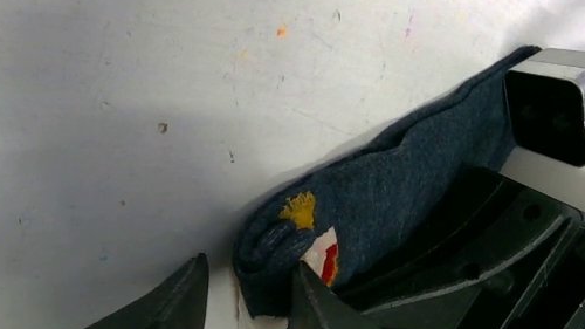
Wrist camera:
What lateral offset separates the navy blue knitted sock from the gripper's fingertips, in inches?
1.6 inches to the right
